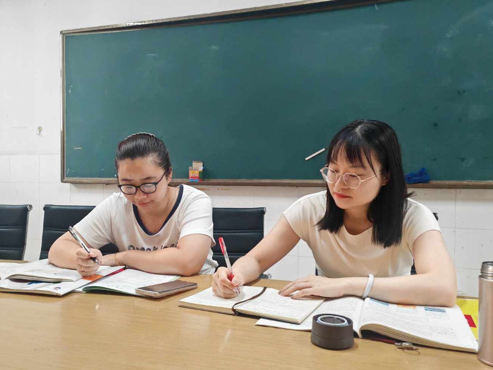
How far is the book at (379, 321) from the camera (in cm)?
93.3
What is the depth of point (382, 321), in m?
0.916
